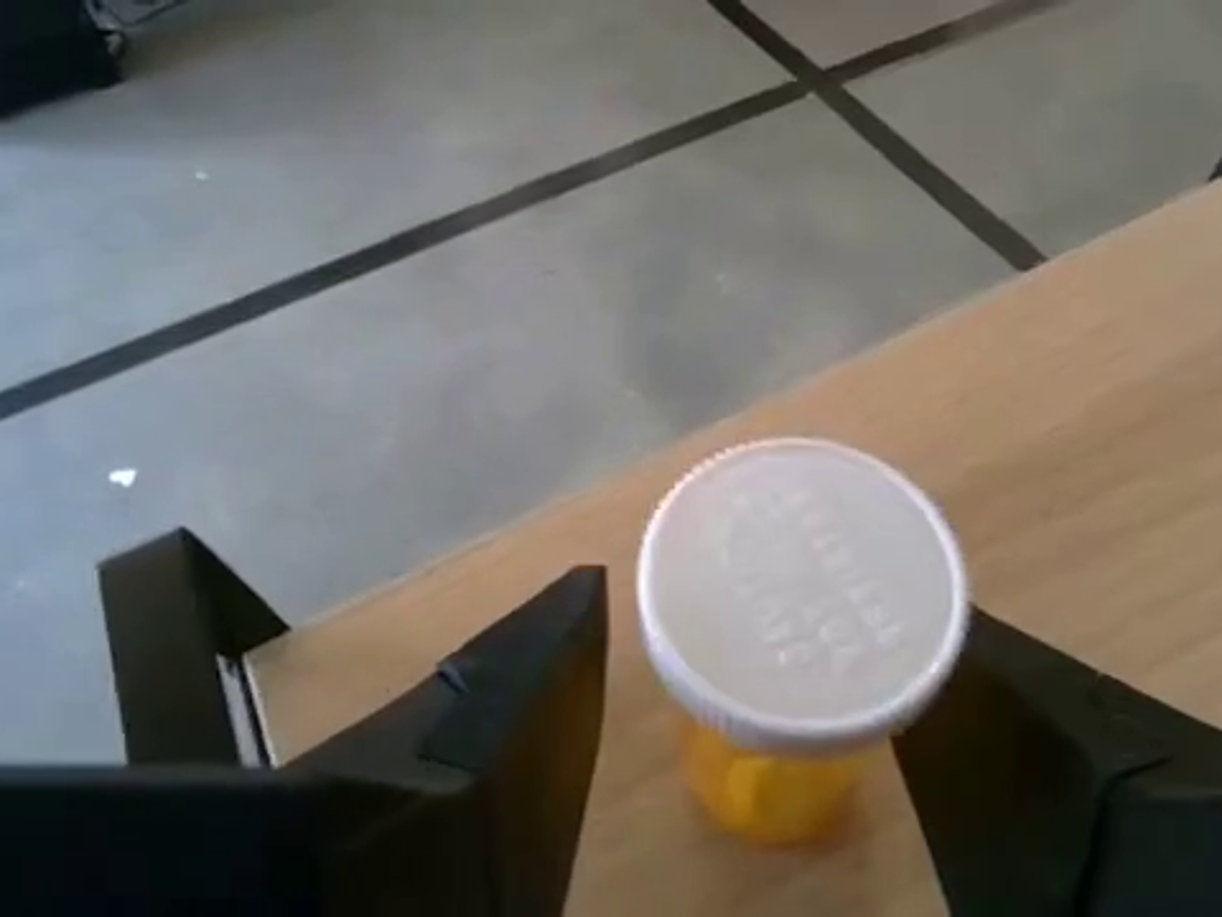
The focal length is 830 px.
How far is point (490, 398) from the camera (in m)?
1.446
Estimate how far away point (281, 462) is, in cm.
140.6
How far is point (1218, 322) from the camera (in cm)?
15.9
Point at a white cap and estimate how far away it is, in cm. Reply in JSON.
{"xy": [803, 584], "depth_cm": 7.1}
